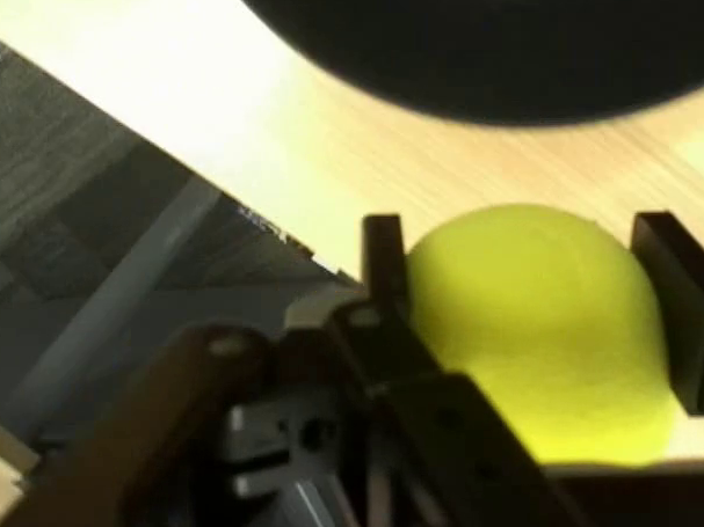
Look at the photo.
the depth at the rounded yellow-green toy at [539, 348] (cm)?
14.1
What's the spatial distance between the rounded yellow-green toy at [539, 348] and pixel [602, 198] (cm)?
16.1
Do you think pixel [676, 22] or pixel [188, 192] is closer to the camera?
pixel [676, 22]
Does the camera see pixel [602, 198] at a greater distance than the black bowl at [543, 42]? Return a boolean.
True
Can you tell how far pixel [150, 234] is from the camera (cm)?
123.4
Depth of pixel [666, 387] from the viewer (cm)?
14.3
Which is further off, pixel [696, 407] or pixel [37, 35]?
pixel [37, 35]
Between the black bowl at [543, 42] and pixel [666, 387], how far is it (cm)?
10.9
